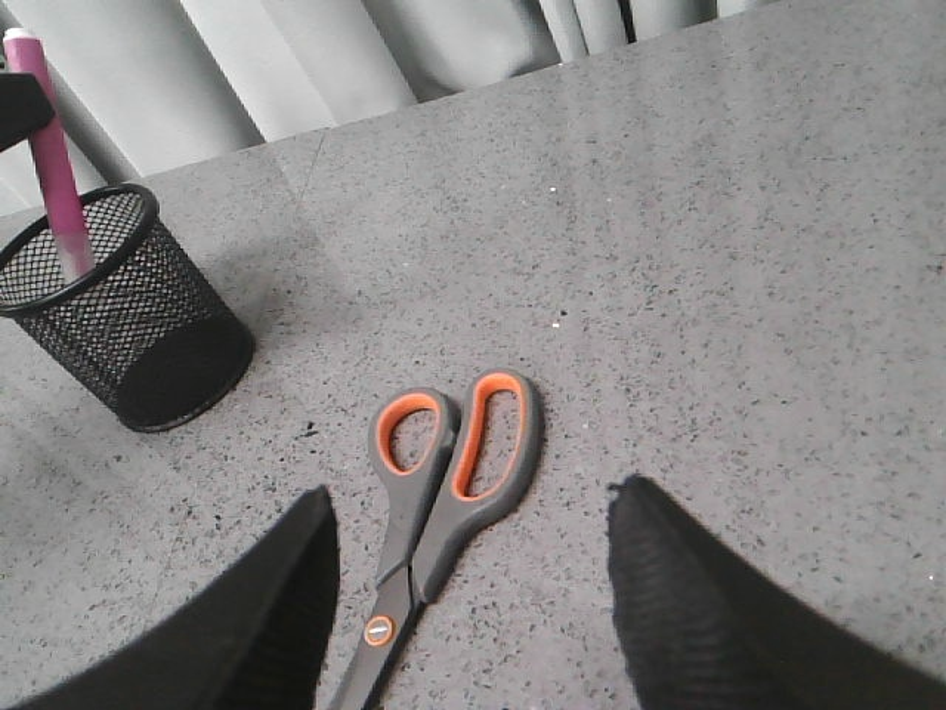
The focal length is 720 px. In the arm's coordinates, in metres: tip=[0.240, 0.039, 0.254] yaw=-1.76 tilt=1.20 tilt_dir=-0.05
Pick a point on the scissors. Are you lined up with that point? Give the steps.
Scissors: pixel (436, 511)
Spot straight below the gripper: below the image
Error right in the image ≈ -0.062 m
Error up in the image ≈ 0.095 m
Image right, in the arm's axes = (cos(yaw), sin(yaw)) = (cos(-1.76), sin(-1.76)) = (-0.188, -0.982)
Image up, in the arm's axes = (-sin(yaw), cos(yaw)) = (0.982, -0.188)
Move = error right × image right + error up × image up = -0.062 × (-0.188, -0.982) + 0.095 × (0.982, -0.188) = (0.105, 0.043) m
Goal = tip + move = (0.240, 0.039) + (0.105, 0.043) = (0.345, 0.082) m
Length of the move = √(0.105² + 0.043²) = 0.113 m
Lined up (within 0.02 m)? 0.113 ≥ 0.02, so no
